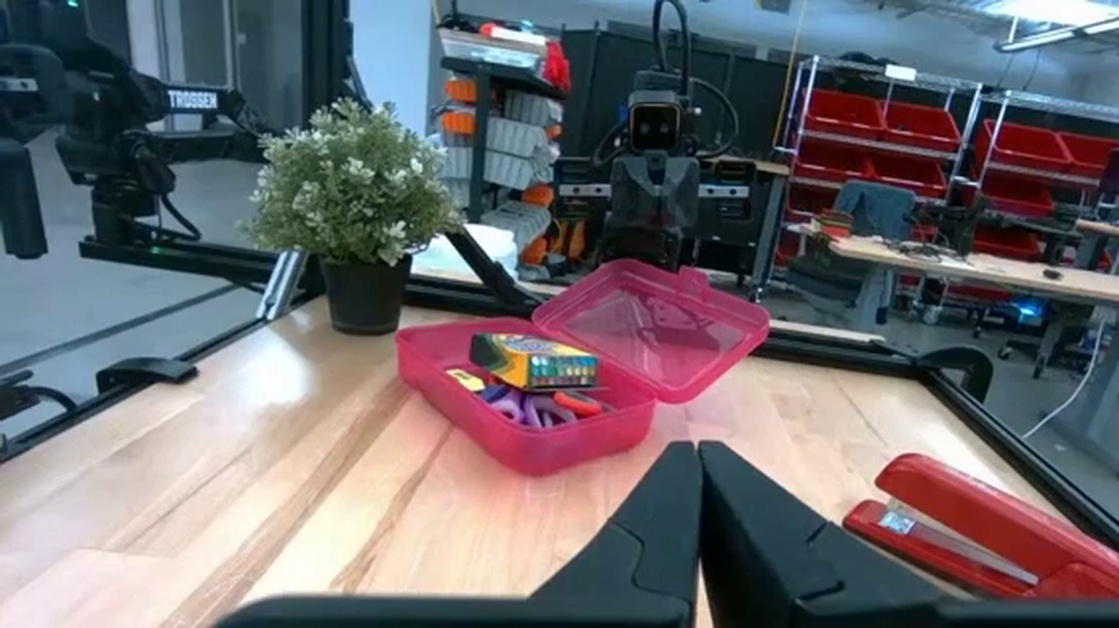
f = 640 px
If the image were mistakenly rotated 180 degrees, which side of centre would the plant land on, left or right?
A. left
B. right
B.
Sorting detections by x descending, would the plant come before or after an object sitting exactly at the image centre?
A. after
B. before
A.
